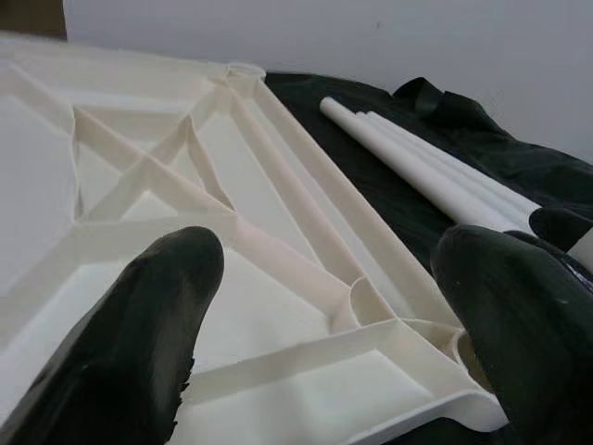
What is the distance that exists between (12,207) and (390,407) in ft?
0.799

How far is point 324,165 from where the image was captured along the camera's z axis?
0.347 metres

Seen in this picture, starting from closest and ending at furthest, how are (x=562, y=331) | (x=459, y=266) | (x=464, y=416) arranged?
(x=562, y=331), (x=459, y=266), (x=464, y=416)

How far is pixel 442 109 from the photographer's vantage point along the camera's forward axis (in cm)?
63.9

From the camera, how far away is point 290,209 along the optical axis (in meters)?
0.303

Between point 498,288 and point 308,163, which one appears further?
point 308,163

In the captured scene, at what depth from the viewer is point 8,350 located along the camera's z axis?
0.161 meters

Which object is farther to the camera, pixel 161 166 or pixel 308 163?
pixel 308 163

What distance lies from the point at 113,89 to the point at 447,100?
518 mm

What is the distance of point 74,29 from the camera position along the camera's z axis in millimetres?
476

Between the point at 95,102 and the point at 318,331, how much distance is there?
0.298 m

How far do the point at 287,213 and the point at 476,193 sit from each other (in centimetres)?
21.5

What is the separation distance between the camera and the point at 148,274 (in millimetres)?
71

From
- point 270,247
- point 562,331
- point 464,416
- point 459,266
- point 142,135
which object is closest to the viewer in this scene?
point 562,331

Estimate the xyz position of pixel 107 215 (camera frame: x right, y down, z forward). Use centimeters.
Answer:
(-12.3, -0.4, 23.4)

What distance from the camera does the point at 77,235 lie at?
8.29 inches

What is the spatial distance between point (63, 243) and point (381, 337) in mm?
183

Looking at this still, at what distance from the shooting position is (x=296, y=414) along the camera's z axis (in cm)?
16.4

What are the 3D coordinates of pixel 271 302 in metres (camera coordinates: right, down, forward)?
(-0.019, 0.050, 0.231)

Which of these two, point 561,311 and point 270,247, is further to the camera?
point 270,247

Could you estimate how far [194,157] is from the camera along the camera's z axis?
0.323m

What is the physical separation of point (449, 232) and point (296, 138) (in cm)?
30.0

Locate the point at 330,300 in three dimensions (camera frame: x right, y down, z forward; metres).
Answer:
(0.017, 0.049, 0.232)
